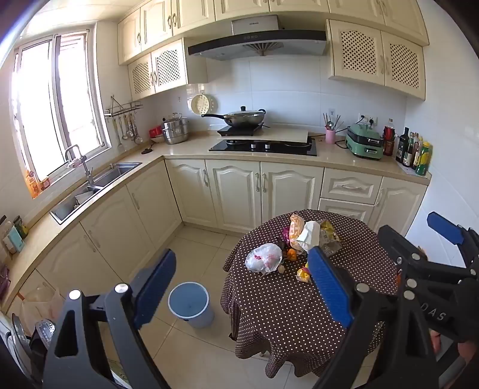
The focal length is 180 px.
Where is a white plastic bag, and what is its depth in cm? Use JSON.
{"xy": [263, 258], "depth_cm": 53.0}
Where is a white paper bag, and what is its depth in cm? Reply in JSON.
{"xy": [308, 236], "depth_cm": 52.1}
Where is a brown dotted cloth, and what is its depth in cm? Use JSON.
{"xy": [284, 317], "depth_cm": 40.0}
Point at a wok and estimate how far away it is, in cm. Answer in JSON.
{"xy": [244, 117], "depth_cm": 125.4}
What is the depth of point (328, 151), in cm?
114.0
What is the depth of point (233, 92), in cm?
147.8
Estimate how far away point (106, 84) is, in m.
1.13
